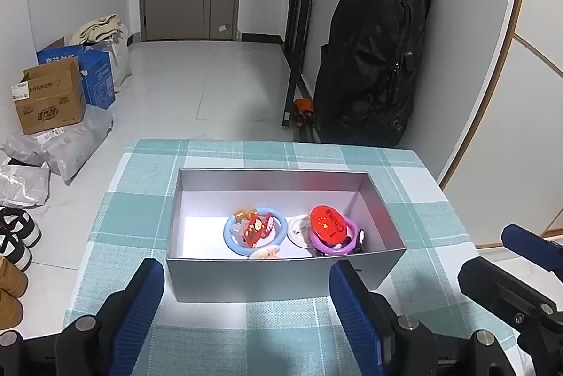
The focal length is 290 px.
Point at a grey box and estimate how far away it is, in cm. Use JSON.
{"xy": [205, 270], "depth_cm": 19.1}
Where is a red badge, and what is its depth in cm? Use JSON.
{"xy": [328, 224], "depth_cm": 26.5}
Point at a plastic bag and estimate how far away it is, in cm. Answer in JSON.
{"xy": [4, 185], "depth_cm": 72.3}
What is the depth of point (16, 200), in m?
0.74
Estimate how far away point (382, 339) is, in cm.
6.6
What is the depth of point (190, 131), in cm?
118.0
